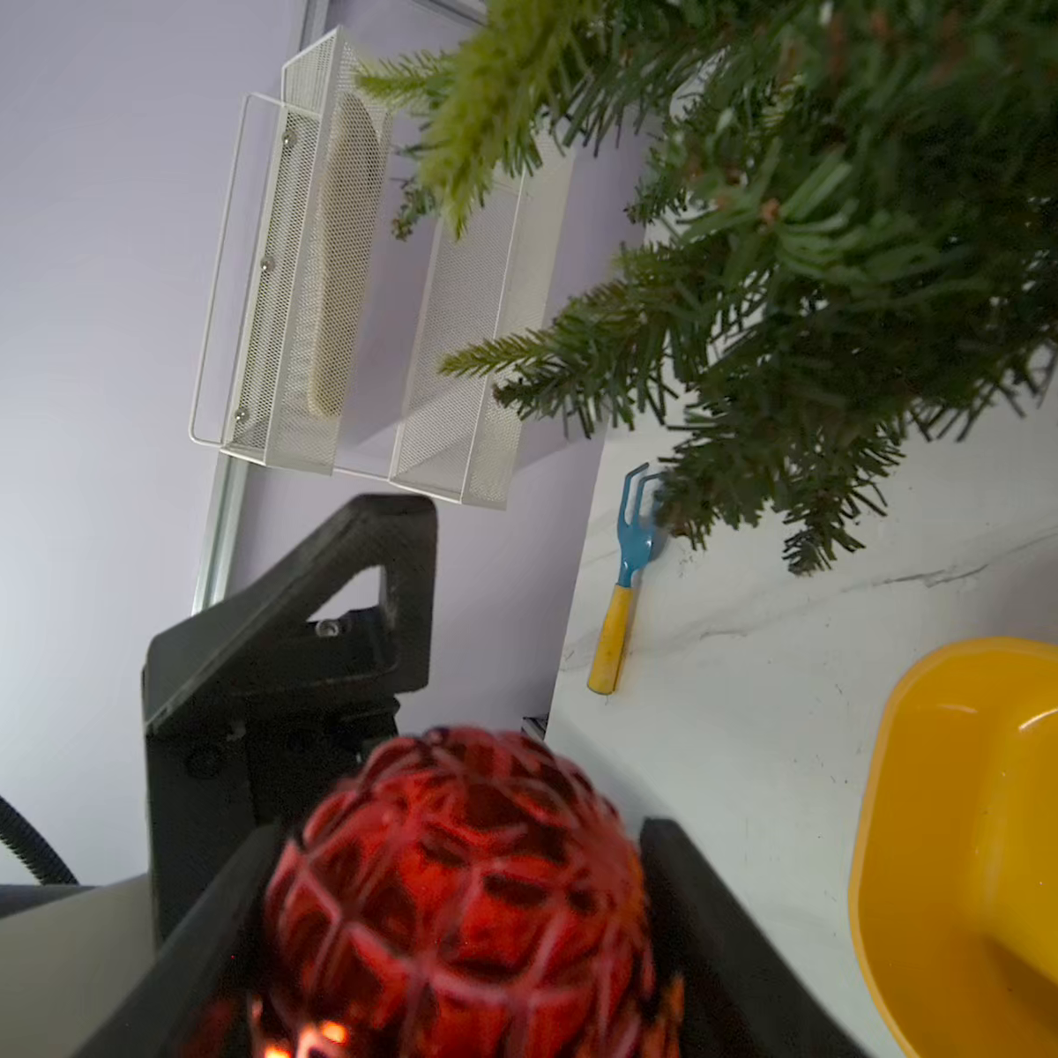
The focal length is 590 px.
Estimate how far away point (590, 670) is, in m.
0.62
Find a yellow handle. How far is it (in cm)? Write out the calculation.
Pixel: (608, 655)
Endpoints: (599, 693), (626, 587)
Size in pixels = √((626 - 599)² + (693 - 587)²) = 109 px
True size ≈ 9.9 cm
Distance from the camera = focal length × true size / size in pixels = 590 × 9.9 / 109 = 53.6 cm
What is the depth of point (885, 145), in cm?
9.7
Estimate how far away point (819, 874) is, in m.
0.35
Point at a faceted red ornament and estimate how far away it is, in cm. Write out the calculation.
Pixel: (456, 897)
Endpoints: (266, 893), (644, 893)
Size in pixels = 644 - 266 = 378 px
True size ≈ 4.6 cm
Distance from the camera = focal length × true size / size in pixels = 590 × 4.6 / 378 = 7.2 cm
